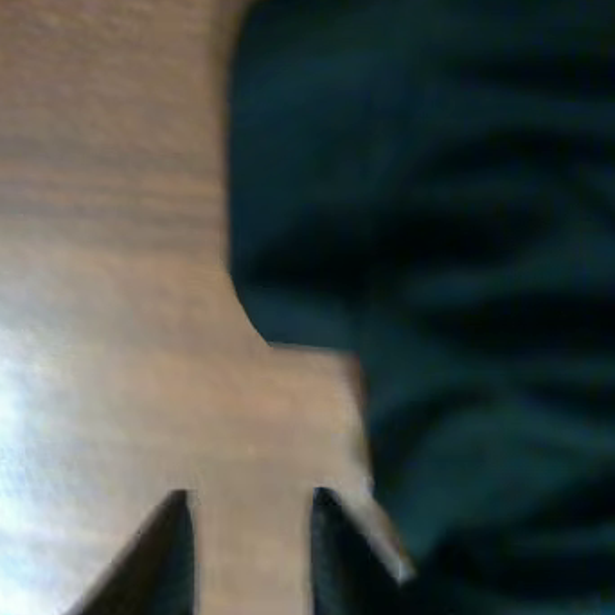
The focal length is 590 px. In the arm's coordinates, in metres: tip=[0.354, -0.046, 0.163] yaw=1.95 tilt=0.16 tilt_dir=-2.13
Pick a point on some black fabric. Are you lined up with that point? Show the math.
Black fabric: at (543, 258)
Where the gripper would land: (293, 268)
Gap right in the image: about 0.104 m
Gap up in the image: about 0.009 m
Image right, in the arm's axes = (cos(yaw), sin(yaw)) = (cos(1.95), sin(1.95)) = (-0.370, 0.929)
Image up, in the arm's axes = (-sin(yaw), cos(yaw)) = (-0.929, -0.370)
Move = gap right * image right + gap up * image up = 0.104 * (-0.370, 0.929) + 0.009 * (-0.929, -0.370) = (-0.047, 0.093) m
Goal = tip + move = (0.354, -0.046) + (-0.047, 0.093) = (0.307, 0.047) m
Distance to move = sqrt((-0.047)^2 + 0.093^2) = 0.104 m
Lined up (within 0.02 m)? 0.104 >= 0.02, so no
